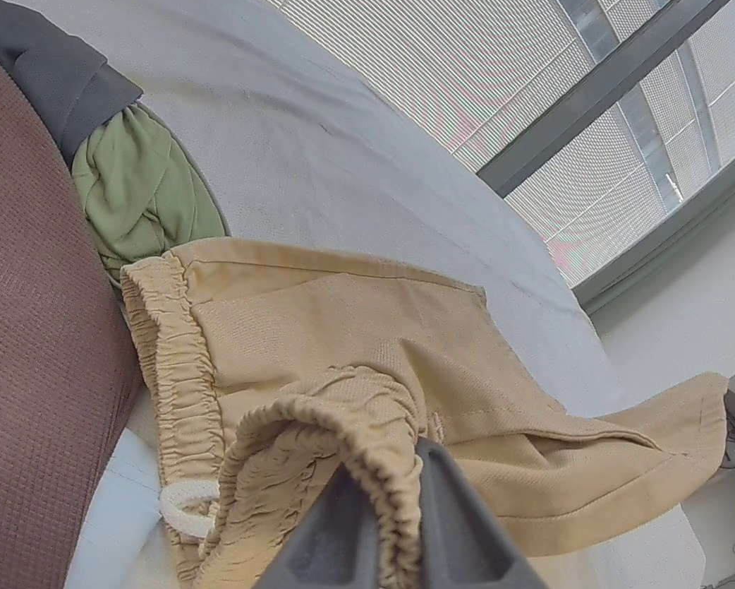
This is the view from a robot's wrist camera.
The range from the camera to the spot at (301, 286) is 10.8 in.
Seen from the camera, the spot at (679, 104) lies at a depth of 46.5 in.
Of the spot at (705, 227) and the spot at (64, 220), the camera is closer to the spot at (64, 220).
